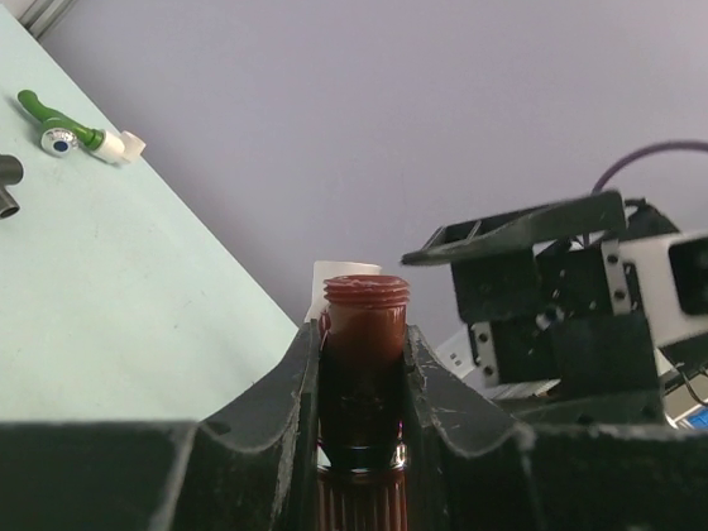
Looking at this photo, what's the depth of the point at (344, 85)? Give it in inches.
Roughly 32.2 inches.
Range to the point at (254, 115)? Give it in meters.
That's 0.841 meters.
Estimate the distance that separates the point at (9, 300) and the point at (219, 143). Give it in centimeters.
approx 50.4 centimeters
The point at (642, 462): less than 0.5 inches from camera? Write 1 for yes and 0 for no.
0
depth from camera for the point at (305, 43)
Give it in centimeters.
80.8 centimeters from the camera.
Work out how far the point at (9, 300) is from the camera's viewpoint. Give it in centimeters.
I'd say 41.4 centimeters.
